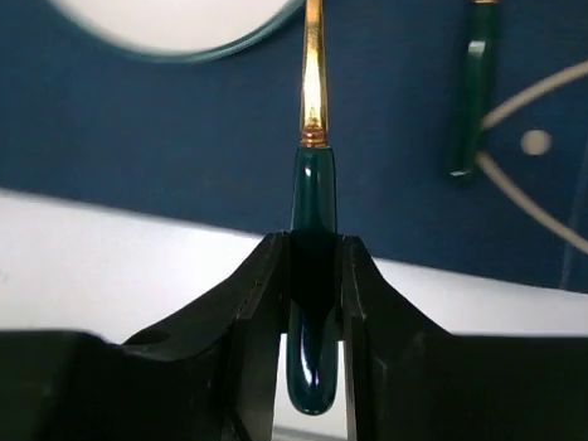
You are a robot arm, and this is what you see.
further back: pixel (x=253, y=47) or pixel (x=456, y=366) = Pixel (x=253, y=47).
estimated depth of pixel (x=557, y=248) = 0.227 metres.
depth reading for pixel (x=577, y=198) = 0.216 metres.
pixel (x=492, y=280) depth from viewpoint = 0.246 metres.
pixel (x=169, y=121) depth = 0.264 metres.
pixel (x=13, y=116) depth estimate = 0.293 metres.
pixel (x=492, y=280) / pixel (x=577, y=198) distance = 0.058 metres.
